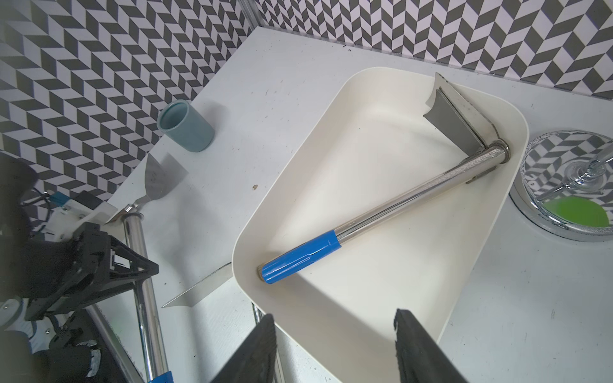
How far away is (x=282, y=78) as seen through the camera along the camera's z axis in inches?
20.16

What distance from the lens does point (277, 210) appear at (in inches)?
12.94

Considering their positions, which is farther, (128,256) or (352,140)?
(352,140)

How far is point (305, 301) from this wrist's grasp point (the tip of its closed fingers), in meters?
0.23

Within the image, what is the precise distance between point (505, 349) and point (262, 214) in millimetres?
328

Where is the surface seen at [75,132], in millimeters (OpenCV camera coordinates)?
(-525, -131, 470)

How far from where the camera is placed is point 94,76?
18.22 inches

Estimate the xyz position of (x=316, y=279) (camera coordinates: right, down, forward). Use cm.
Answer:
(0.3, 11.4, 31.8)

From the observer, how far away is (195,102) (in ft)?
1.81

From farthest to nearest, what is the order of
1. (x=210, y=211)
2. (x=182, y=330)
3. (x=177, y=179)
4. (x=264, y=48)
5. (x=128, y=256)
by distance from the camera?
(x=264, y=48) > (x=177, y=179) > (x=210, y=211) > (x=182, y=330) > (x=128, y=256)

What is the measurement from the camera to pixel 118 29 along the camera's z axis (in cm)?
46.4

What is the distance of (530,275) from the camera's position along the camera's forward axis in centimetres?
26.6

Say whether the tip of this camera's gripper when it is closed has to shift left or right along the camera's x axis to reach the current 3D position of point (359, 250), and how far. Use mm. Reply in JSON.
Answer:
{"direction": "right", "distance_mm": 63}

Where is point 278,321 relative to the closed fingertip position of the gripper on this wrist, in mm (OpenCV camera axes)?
(-48, 87, 160)

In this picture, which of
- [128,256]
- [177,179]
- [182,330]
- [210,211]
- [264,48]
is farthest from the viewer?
[264,48]

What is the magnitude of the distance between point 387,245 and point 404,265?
33mm

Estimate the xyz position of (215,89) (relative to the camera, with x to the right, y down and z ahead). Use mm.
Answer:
(-255, -257, 553)

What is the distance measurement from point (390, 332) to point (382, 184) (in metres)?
0.20

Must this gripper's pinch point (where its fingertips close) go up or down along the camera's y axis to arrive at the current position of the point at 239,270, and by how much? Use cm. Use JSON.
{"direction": "down", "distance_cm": 4.2}

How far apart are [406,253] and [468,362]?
5.00 inches

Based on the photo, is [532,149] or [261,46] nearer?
[532,149]

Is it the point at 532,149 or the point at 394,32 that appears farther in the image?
the point at 394,32

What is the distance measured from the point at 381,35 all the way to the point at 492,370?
554 mm

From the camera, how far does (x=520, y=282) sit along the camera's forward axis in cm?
26.6

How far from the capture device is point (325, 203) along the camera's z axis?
358 millimetres

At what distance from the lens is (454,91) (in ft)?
0.94

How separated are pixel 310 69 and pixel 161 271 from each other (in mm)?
499
